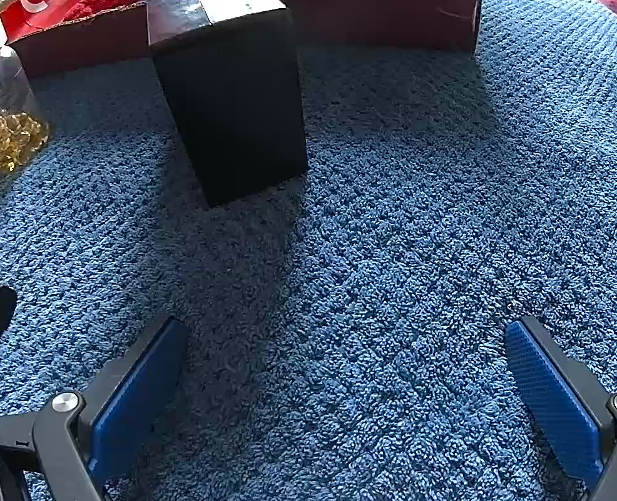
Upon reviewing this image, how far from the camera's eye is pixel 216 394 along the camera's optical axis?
10.1cm

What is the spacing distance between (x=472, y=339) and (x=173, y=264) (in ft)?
0.32

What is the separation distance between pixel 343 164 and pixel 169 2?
89mm

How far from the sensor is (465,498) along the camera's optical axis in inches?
3.11

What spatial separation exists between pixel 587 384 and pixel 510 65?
0.594 feet

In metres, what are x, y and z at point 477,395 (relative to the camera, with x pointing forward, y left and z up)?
(0.094, -0.045, -0.041)

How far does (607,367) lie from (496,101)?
13.1 centimetres

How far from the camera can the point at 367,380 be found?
0.10 metres

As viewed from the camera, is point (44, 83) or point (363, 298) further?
point (44, 83)

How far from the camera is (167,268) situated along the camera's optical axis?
0.13 m

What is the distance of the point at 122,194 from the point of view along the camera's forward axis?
0.15 m

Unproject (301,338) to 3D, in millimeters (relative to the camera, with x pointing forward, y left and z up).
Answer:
(110, 2, -25)

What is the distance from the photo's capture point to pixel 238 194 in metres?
0.14

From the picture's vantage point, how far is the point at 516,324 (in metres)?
0.10

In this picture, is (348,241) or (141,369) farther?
(348,241)

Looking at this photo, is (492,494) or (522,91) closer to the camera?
(492,494)

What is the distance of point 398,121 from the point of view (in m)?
0.16
